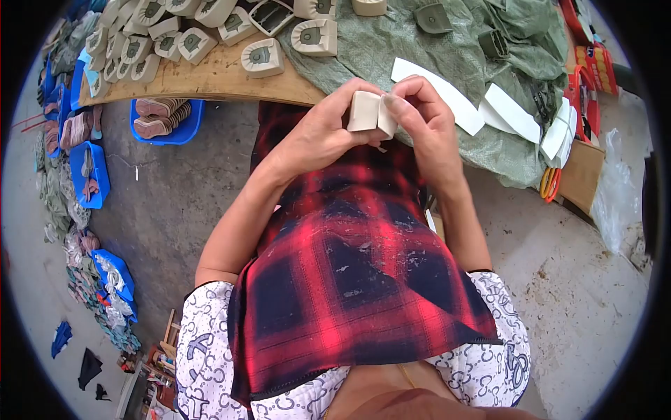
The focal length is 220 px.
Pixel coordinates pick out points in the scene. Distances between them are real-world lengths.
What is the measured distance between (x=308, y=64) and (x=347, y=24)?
0.080m

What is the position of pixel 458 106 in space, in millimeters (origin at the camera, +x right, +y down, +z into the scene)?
(193, -150, 259)

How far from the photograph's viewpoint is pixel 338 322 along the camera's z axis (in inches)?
5.93

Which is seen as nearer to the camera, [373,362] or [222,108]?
[373,362]

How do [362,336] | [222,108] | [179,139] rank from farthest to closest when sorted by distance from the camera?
1. [222,108]
2. [179,139]
3. [362,336]

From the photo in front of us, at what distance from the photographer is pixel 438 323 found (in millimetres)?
121

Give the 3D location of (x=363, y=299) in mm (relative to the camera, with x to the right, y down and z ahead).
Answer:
(24, 71, 151)

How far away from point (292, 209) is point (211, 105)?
0.912m

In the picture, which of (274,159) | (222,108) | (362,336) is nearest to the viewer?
(362,336)

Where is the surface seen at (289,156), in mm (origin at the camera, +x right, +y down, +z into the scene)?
(-41, -49, 209)

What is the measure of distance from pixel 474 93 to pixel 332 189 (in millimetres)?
270

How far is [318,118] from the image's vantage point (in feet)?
0.636

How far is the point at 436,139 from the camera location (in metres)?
0.189

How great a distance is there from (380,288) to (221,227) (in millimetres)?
210

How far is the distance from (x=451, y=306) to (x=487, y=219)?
0.718 m

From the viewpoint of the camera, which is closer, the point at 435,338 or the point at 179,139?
the point at 435,338

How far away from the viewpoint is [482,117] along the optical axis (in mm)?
262

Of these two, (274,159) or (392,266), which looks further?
(274,159)

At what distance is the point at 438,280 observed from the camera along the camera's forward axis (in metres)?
0.170

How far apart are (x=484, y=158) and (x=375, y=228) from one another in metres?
0.235

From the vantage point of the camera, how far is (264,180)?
0.730ft

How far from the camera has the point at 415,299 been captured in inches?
5.33

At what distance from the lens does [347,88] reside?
0.188 meters
